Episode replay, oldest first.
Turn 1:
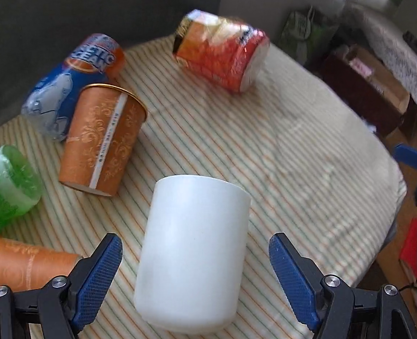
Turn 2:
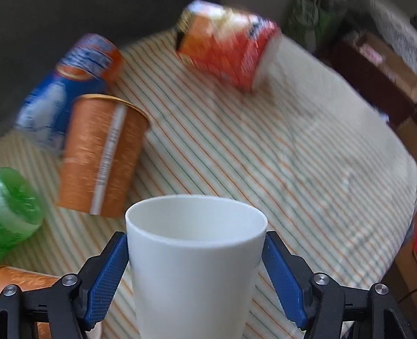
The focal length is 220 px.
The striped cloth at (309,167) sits 217 mm from the camera.
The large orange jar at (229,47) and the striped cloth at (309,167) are 144 mm apart.
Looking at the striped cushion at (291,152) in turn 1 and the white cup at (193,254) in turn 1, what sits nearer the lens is the white cup.
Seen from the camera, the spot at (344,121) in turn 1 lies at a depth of 282 mm.
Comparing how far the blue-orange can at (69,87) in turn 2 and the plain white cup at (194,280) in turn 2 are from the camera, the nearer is the plain white cup.
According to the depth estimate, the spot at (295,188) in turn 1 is 226 mm from the camera.
